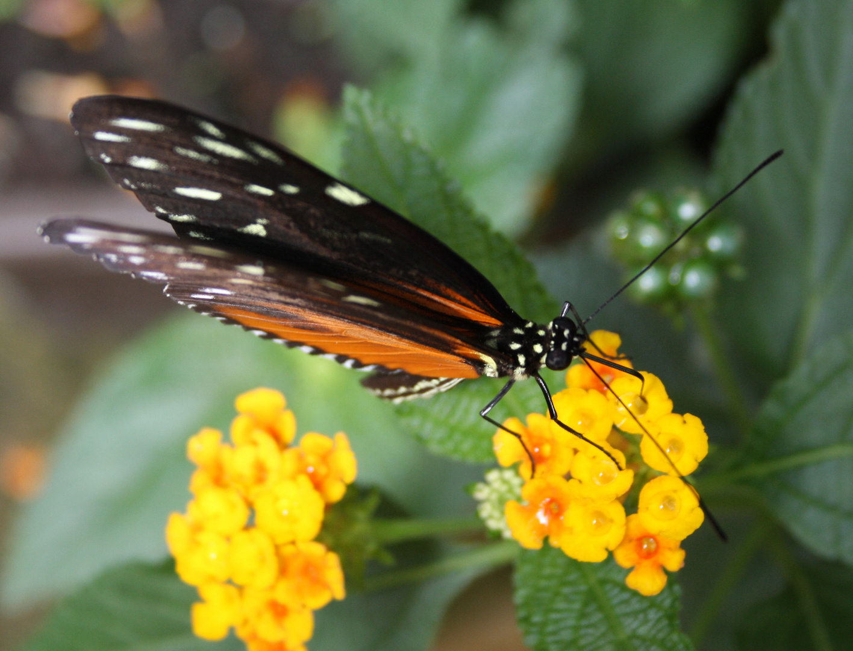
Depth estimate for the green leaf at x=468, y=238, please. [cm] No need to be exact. Around 12 cm.
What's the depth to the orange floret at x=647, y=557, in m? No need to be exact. Around 0.10 m.
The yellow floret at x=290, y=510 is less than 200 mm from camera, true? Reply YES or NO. YES.
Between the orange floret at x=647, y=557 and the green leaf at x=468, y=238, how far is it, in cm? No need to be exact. Around 4 cm.
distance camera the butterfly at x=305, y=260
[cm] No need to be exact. Around 12 cm.
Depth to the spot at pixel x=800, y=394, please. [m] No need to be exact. Around 0.12 m.
